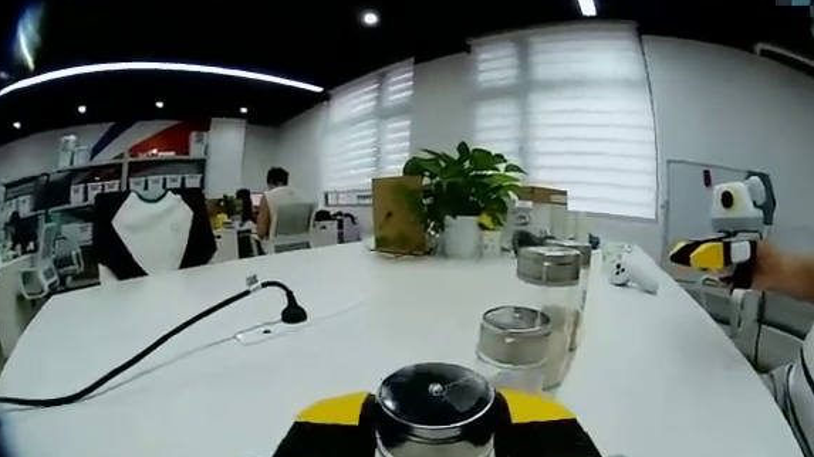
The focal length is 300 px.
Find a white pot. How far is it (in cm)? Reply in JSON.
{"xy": [460, 230], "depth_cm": 88.9}
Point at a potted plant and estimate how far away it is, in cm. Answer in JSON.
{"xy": [470, 185], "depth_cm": 88.3}
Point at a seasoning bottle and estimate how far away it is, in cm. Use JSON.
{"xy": [435, 416], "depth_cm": 9.0}
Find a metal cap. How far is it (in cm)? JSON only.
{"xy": [543, 266], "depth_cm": 21.8}
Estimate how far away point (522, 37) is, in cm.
214.6
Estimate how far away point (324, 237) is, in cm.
293.8
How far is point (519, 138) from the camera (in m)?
2.366
